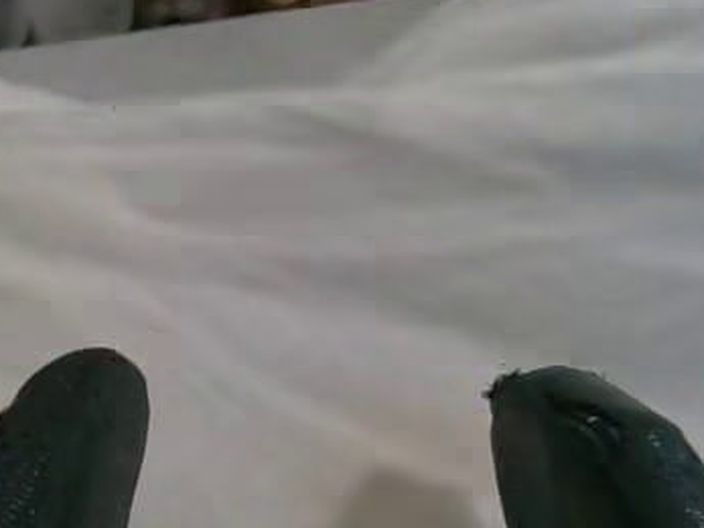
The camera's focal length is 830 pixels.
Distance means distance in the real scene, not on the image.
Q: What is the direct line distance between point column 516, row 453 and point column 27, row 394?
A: around 56 millimetres
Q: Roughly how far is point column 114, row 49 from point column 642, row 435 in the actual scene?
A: around 946 millimetres
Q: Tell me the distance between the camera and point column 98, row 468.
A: around 74 millimetres
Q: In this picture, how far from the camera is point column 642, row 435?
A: around 79 millimetres
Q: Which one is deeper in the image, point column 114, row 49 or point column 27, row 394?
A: point column 114, row 49
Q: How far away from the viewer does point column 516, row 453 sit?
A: around 98 millimetres
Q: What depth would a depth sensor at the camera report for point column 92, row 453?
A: around 74 millimetres
